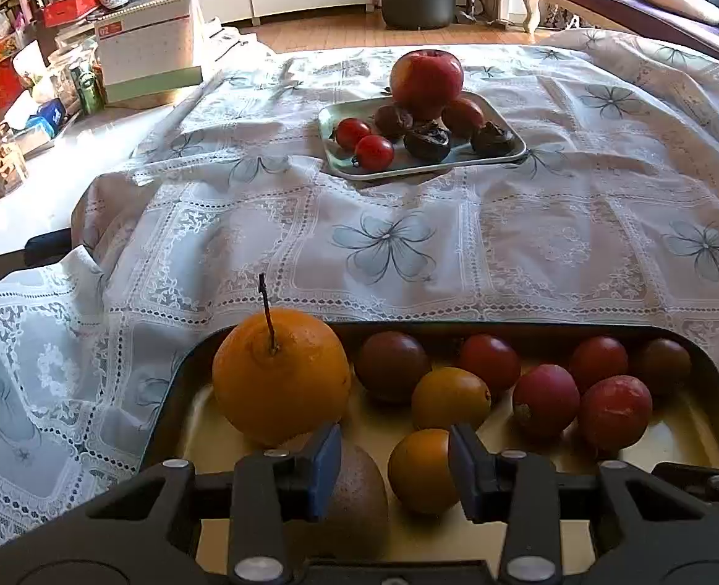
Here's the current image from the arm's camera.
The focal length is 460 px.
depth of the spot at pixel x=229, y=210 Close to 37.9 centimetres.
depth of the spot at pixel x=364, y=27 Close to 218.2 centimetres.
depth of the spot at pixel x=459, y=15 Close to 217.0 centimetres.
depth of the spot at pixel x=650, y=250 Close to 29.5 centimetres.
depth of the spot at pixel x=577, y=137 Close to 41.2 centimetres.
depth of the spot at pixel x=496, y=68 Close to 57.4 centimetres.
